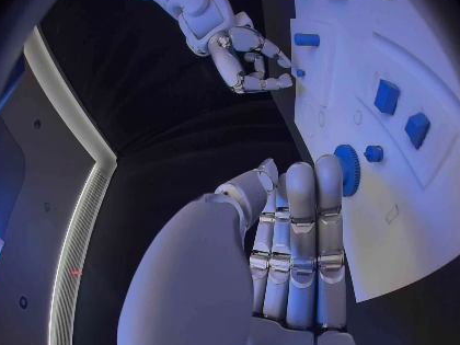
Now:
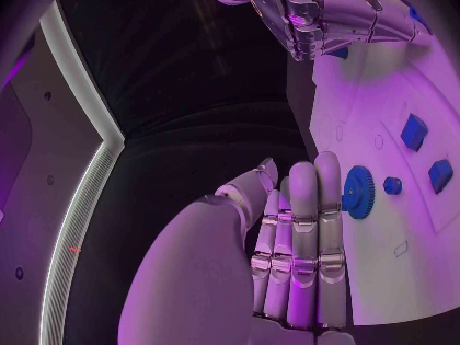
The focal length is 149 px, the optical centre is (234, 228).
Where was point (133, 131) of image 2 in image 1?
[124, 149]
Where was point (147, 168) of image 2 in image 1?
[141, 183]
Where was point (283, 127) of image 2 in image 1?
[270, 124]
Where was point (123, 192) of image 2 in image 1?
[119, 210]
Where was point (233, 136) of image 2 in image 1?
[223, 140]
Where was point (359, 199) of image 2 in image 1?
[346, 177]
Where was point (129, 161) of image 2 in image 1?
[123, 179]
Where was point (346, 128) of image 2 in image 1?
[327, 112]
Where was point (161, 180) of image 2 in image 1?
[156, 193]
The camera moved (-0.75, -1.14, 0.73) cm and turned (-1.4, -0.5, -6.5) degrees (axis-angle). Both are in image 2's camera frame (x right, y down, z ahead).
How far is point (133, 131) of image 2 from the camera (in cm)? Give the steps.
Same point in image 1: (124, 149)
Lens distortion: too large to triangulate
Depth ≈ 121.6 cm
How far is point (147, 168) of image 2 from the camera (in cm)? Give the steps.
Same point in image 1: (141, 183)
Lens distortion: too large to triangulate
Depth ≈ 94.3 cm
